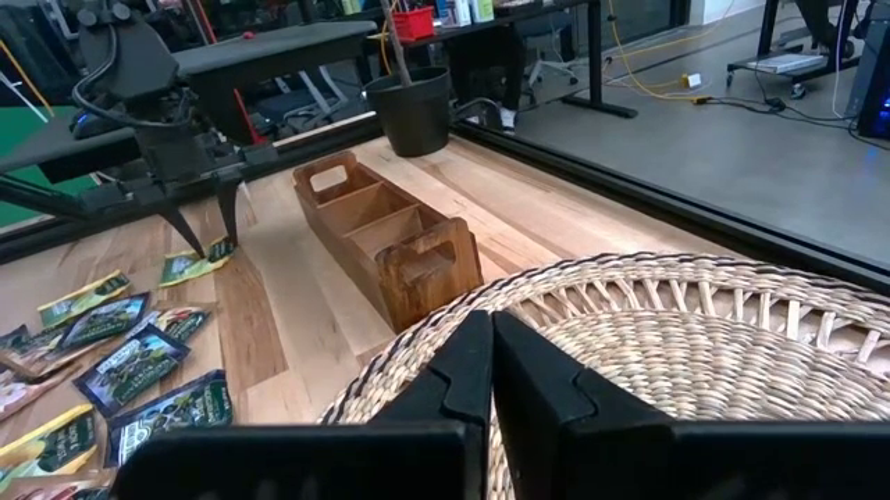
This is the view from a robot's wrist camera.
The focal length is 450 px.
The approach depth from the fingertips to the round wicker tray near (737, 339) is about 0.128 metres.
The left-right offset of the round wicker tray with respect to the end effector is 0.153 metres to the right.
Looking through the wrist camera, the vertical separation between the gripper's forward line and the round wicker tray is 0.083 metres down.
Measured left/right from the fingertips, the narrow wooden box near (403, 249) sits 0.046 metres to the left.
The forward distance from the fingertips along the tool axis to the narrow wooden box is 0.198 metres.
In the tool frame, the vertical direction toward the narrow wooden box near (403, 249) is down.
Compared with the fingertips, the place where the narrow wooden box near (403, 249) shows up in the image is higher.
